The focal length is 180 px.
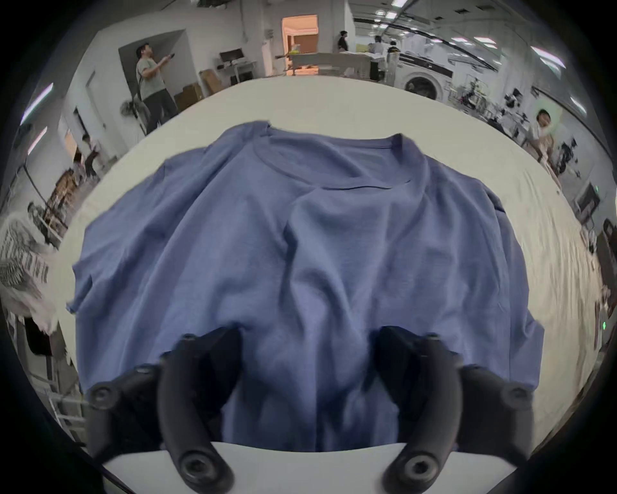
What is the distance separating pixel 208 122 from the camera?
337mm

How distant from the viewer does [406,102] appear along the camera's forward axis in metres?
0.396

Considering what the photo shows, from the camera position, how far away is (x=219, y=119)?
0.334 m

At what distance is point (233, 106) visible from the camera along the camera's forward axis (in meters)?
0.389

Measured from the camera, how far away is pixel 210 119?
0.346 m

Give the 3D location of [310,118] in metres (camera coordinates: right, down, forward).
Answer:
(0.003, -0.239, 0.285)

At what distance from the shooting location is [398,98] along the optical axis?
0.422 m

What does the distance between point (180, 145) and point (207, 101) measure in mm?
454

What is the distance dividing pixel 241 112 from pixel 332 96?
0.804 ft

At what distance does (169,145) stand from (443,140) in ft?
1.955

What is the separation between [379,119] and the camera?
0.940ft

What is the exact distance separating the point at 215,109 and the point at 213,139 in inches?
10.75

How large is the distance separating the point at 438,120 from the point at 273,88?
54.9cm

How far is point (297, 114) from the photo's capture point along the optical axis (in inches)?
11.85

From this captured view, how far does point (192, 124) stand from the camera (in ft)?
1.153

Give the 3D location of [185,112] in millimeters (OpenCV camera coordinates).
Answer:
(-475, -518, 463)

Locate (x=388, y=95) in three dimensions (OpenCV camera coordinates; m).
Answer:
(0.269, -0.514, 0.434)

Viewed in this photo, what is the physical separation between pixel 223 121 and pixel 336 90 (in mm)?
370
